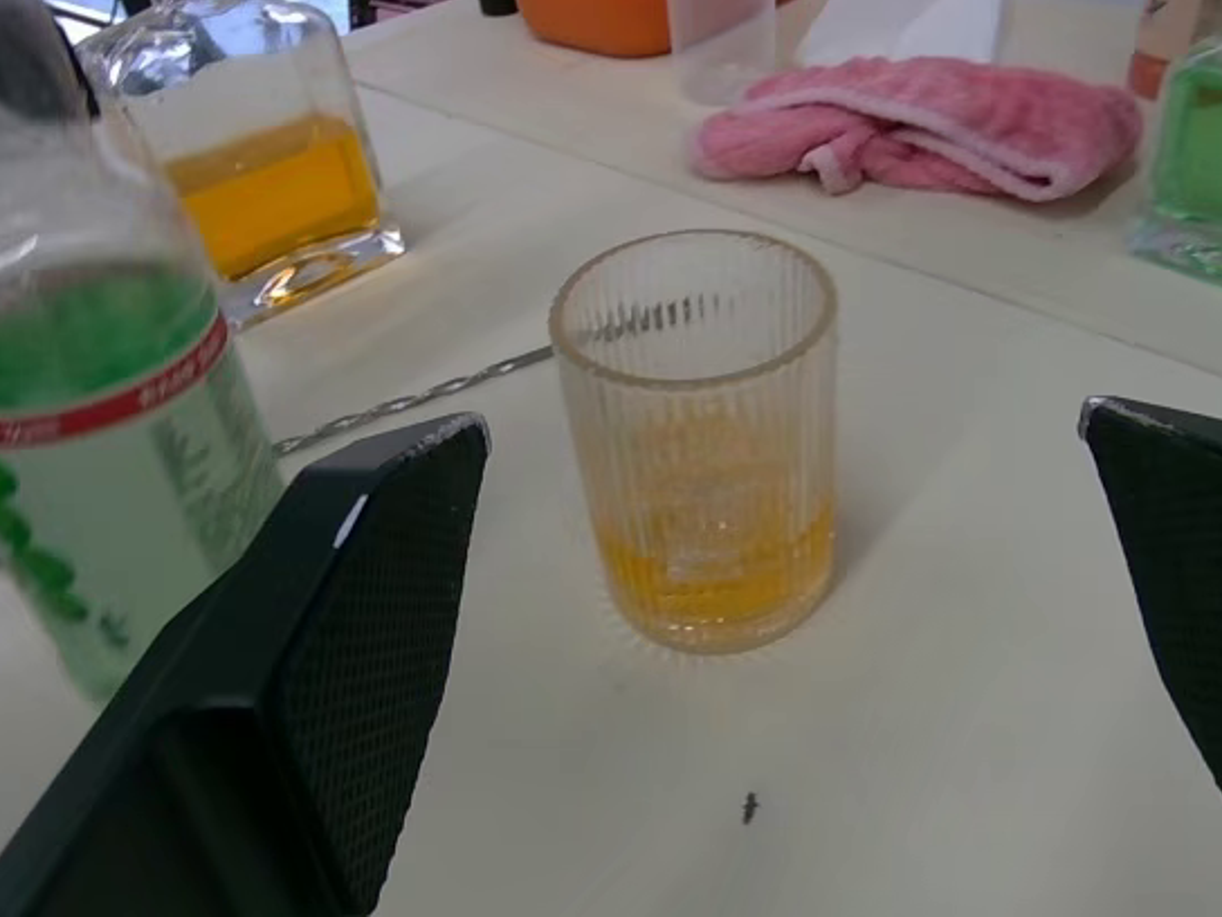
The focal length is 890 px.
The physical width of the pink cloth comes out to 7 cm.
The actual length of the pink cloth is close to 21 cm.
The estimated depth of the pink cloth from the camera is 42 cm.
